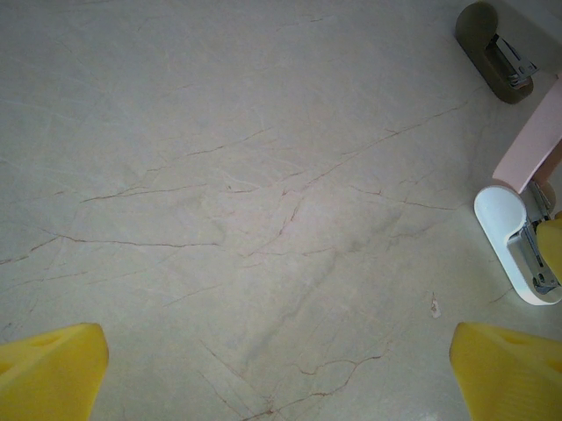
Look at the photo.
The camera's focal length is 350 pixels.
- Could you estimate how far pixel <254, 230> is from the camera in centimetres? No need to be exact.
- Looks like 15 cm.
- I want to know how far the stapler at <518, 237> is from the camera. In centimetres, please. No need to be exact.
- 17 cm from the camera.
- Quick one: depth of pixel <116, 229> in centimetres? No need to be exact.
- Depth: 13 cm.
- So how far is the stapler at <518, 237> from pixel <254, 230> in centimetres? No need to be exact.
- Somewhere around 13 cm.
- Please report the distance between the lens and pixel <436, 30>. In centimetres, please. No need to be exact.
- 22 cm, roughly.
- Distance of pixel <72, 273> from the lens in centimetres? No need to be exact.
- Pixel <72, 273> sits about 13 cm away.
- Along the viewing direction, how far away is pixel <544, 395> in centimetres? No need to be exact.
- Around 6 cm.
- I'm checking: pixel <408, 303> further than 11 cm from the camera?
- Yep
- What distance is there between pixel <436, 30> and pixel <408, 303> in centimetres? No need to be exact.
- It's about 18 cm.
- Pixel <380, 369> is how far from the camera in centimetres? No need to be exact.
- 15 cm or so.
